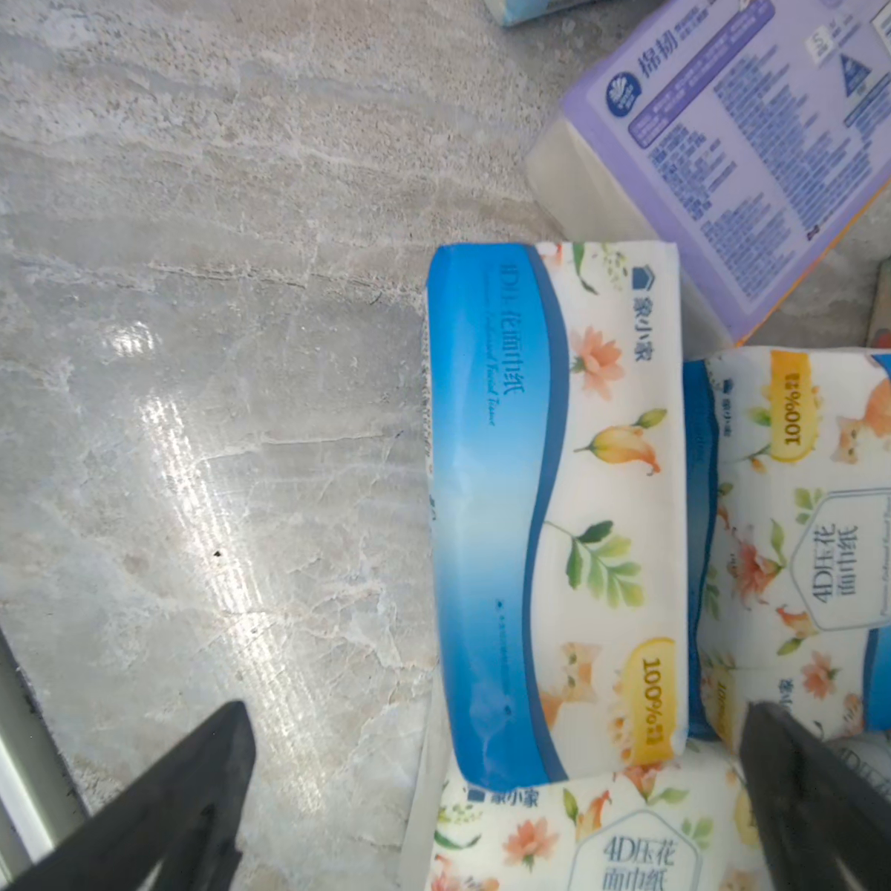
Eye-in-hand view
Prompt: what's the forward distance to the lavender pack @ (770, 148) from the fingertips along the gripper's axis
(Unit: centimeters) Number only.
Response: 13.8

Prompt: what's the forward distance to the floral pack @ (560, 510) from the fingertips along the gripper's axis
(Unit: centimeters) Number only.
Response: 4.8

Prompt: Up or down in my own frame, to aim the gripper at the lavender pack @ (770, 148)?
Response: up

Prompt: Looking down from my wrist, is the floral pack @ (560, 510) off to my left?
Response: nope

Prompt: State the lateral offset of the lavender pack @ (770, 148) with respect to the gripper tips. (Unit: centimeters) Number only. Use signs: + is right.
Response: 9.0

